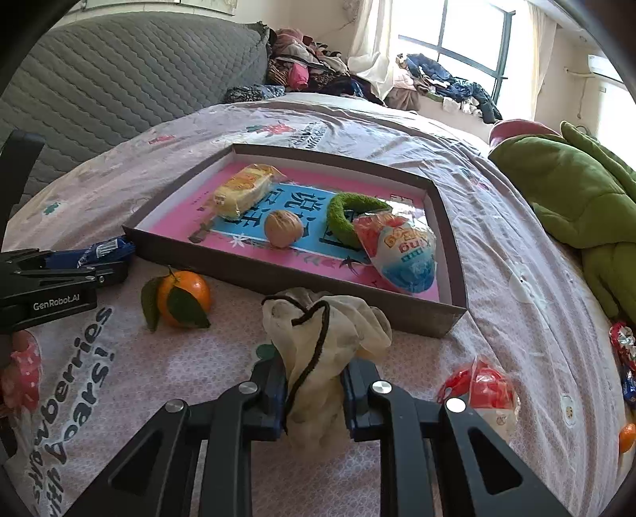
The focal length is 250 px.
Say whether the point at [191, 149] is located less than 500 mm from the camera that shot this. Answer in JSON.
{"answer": true}
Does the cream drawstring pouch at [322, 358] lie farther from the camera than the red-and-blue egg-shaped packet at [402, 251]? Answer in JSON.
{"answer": false}
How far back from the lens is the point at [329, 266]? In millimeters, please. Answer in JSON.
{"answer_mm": 197}
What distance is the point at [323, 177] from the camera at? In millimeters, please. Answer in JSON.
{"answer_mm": 309}
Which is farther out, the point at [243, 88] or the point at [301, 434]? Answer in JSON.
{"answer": "point at [243, 88]"}
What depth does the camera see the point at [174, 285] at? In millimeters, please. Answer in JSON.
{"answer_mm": 135}
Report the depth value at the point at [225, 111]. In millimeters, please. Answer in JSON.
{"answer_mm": 595}
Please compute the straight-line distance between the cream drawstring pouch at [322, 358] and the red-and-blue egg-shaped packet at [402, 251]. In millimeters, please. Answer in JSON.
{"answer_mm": 99}
